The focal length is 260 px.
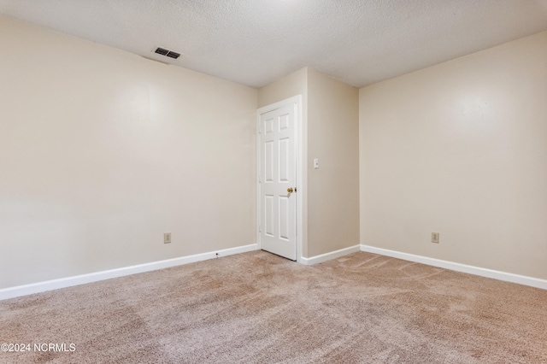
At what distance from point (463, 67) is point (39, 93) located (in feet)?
14.0

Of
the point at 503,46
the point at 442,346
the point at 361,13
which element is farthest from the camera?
the point at 503,46

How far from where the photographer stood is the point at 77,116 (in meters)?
2.51

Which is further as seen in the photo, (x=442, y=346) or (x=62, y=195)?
(x=62, y=195)

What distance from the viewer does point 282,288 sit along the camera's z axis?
241 centimetres

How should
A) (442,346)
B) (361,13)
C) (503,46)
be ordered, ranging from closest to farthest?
1. (442,346)
2. (361,13)
3. (503,46)

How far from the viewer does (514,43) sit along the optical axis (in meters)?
2.55

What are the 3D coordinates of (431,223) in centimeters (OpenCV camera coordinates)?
(191, 50, 313)

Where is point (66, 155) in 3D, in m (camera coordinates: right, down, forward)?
(-1.97, -0.26, 2.46)

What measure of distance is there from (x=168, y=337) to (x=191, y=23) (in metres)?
2.47

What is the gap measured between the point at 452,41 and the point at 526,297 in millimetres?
2424

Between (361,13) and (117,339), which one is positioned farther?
(361,13)

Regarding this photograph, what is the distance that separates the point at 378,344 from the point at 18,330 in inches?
91.8

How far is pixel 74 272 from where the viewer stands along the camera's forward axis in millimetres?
2490

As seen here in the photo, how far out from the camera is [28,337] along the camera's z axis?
64.3 inches

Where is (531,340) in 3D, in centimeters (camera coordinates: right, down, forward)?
(159, 98, 160)

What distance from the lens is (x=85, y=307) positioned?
204 cm

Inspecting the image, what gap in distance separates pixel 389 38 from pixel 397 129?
1.30m

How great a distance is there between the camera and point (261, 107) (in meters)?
3.82

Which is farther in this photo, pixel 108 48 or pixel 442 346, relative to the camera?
pixel 108 48

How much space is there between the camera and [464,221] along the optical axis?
9.43 feet

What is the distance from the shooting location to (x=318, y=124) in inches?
129

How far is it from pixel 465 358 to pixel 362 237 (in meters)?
2.44
